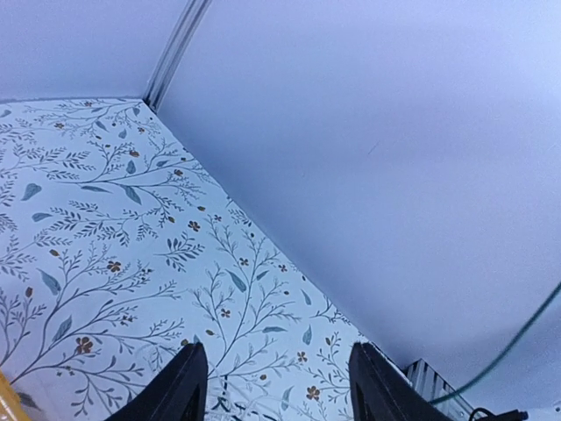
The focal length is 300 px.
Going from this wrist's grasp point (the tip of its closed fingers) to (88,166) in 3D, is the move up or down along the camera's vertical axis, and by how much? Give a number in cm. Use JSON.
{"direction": "up", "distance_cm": 10.4}

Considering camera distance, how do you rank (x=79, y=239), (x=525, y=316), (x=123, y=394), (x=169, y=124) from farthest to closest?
1. (x=169, y=124)
2. (x=525, y=316)
3. (x=79, y=239)
4. (x=123, y=394)

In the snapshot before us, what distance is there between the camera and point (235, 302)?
324 millimetres

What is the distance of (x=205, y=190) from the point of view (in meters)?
0.441

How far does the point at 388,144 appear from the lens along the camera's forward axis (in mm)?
388

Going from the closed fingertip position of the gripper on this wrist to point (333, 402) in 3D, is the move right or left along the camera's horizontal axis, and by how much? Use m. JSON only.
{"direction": "right", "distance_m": 0.063}

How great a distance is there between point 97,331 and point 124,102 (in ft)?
1.415

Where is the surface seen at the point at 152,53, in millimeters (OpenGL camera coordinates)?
(-247, 300, -502)

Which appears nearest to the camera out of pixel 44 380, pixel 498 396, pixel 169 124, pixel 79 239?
pixel 44 380

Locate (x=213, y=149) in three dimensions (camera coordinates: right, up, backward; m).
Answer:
(-0.119, 0.105, -0.539)

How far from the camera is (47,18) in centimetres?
29.1

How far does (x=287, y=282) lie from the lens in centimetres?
39.6

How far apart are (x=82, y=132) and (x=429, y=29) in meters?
0.509

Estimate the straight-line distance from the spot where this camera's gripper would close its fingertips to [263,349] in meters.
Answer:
0.227

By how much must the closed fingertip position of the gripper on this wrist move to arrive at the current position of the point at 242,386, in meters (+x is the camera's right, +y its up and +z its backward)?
(-0.034, -0.121, -0.157)

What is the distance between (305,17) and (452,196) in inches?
13.45

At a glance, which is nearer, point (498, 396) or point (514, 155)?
point (514, 155)

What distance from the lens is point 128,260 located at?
0.281 meters

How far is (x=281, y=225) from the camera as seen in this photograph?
1.646 ft

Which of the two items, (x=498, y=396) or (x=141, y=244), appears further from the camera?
(x=498, y=396)

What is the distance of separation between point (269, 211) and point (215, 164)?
0.139 metres

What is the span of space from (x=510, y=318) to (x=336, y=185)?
352 mm

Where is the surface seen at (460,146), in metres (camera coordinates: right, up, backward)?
(0.240, 0.078, -0.337)

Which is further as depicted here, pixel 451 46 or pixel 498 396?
pixel 498 396

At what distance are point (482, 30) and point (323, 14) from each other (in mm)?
232

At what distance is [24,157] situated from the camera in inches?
10.77

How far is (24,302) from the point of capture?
0.182m
